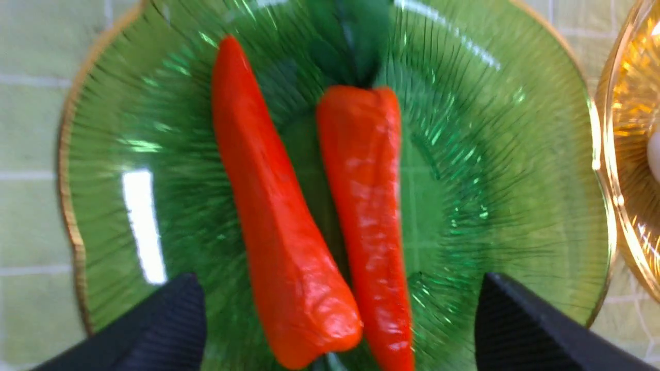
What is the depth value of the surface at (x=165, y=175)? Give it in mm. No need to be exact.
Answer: Roughly 202 millimeters from the viewpoint.
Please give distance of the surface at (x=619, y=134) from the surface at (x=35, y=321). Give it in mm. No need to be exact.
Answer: Approximately 319 millimeters.
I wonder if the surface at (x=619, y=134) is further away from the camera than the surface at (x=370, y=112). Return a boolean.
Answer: true
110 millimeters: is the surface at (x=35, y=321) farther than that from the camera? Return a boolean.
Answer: true
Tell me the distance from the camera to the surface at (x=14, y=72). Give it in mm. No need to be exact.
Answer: Depth: 197 millimeters.
